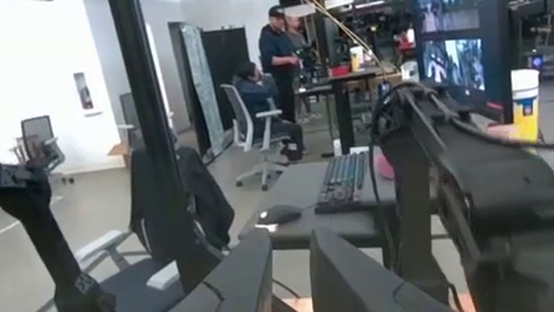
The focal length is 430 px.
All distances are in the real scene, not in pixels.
Input: How far apart, point to point, are pixel (254, 111) and pixel (32, 126)?
Output: Estimated: 315 cm.
Input: Looking at this photo, what's the depth of pixel (254, 111)?
Output: That's 413 cm.
Input: Next: depth of pixel (32, 126) minus depth of pixel (23, 274).
Output: Roughly 202 cm farther from the camera.
Input: Compute the depth of pixel (25, 79) in camera coordinates.
Output: Looks like 522 cm.
